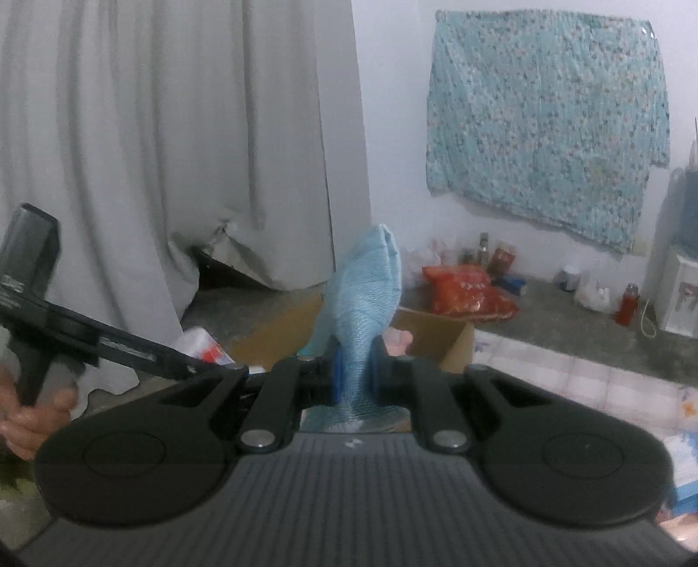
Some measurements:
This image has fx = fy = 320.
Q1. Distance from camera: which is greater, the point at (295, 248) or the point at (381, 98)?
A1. The point at (295, 248)

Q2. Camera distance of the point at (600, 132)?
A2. Roughly 44.5 inches

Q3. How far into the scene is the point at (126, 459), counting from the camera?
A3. Roughly 1.6 inches

